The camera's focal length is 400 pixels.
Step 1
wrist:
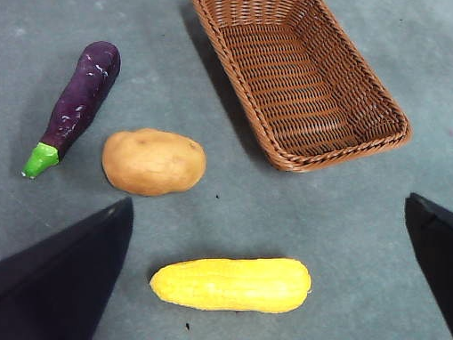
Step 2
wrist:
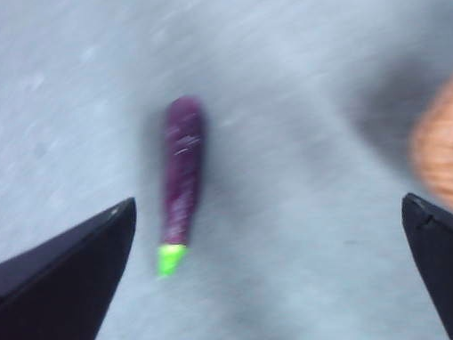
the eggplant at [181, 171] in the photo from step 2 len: 17.2 centimeters
